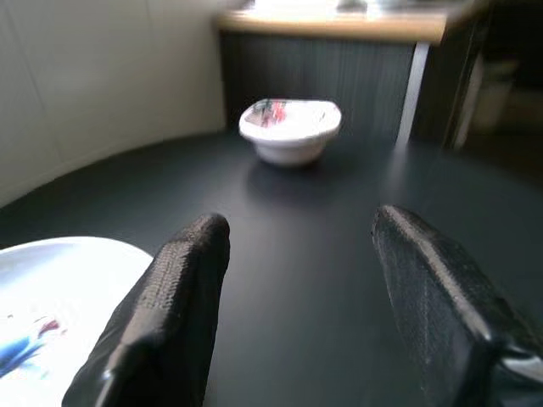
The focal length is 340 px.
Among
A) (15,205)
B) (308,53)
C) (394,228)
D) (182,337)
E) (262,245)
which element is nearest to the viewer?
(182,337)

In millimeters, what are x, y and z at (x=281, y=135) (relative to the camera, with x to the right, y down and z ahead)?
(13, -85, 447)

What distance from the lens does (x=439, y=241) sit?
76 mm

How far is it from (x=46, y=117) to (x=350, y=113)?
46.8 centimetres

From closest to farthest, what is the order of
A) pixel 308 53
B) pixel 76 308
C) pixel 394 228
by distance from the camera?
pixel 394 228 < pixel 76 308 < pixel 308 53

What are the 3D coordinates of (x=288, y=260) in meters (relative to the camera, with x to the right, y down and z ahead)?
(0.016, 0.057, 0.328)

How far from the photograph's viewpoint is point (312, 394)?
0.717 feet

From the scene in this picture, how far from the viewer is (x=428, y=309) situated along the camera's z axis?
0.225ft

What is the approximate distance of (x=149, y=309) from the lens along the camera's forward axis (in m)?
0.06

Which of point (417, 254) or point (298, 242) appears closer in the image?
point (417, 254)

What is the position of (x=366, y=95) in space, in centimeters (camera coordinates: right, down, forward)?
(16.2, -18.0, 58.5)

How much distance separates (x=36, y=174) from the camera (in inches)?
17.83

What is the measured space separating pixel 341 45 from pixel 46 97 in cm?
44.6

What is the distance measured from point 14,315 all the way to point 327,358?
0.22m

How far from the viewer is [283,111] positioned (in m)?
0.54

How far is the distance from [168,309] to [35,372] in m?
0.22

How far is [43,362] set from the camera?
0.22 m

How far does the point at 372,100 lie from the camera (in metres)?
0.58

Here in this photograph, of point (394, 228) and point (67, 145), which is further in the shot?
point (67, 145)

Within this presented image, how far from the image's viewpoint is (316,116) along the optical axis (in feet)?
1.73

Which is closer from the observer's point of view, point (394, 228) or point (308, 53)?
point (394, 228)

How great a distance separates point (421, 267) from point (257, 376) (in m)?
0.19

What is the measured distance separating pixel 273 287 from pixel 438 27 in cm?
44.6
